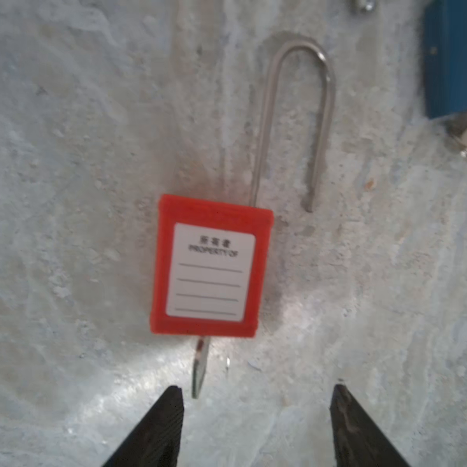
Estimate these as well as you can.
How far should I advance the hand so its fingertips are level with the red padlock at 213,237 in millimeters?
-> 19 millimeters
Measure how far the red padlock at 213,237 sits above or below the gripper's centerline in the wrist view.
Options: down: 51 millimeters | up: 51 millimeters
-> up: 51 millimeters
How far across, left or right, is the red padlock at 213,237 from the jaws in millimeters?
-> left: 11 millimeters
